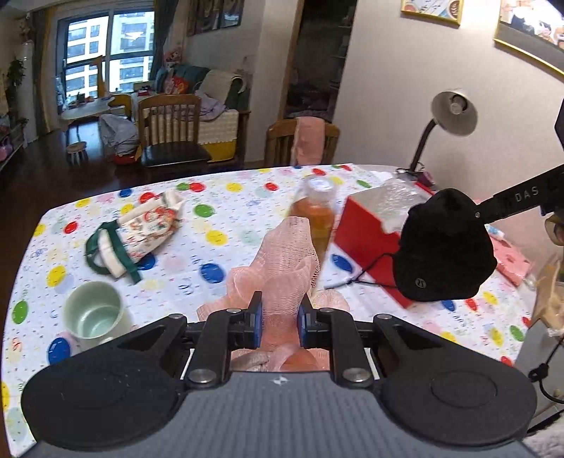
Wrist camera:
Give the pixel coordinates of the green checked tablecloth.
Green checked tablecloth not found.
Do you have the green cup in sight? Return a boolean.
True
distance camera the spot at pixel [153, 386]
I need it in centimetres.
Approximately 5.1 cm.
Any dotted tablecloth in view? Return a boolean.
True
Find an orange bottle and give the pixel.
[315, 211]
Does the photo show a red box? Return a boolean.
True
